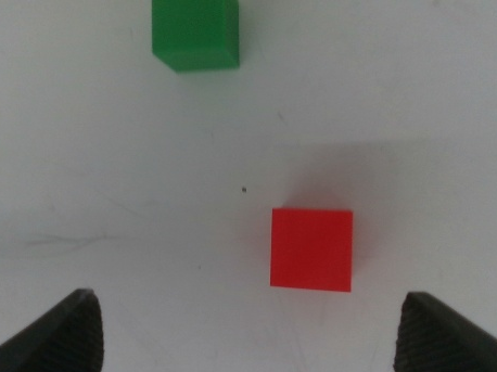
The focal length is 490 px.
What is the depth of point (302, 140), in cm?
35.2
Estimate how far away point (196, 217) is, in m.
0.370
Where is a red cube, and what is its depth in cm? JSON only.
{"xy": [313, 248], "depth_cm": 30.0}
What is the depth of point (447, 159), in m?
0.329
